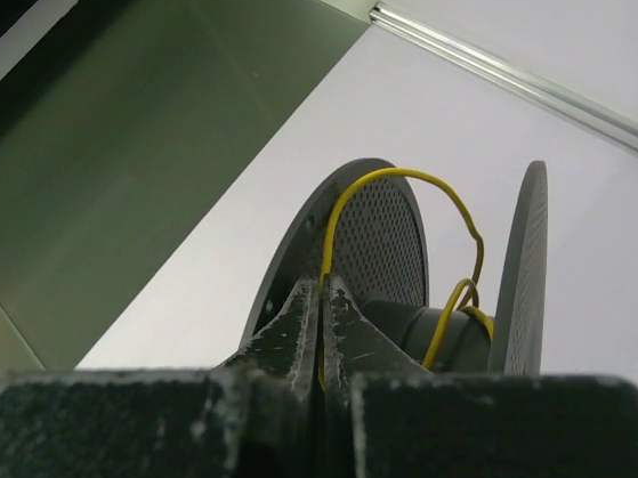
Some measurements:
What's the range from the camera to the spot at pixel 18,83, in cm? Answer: 151.2cm
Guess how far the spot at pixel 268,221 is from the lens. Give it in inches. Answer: 32.3in
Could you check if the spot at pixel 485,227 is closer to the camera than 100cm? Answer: Yes
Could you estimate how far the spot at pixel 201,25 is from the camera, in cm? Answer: 141.5cm
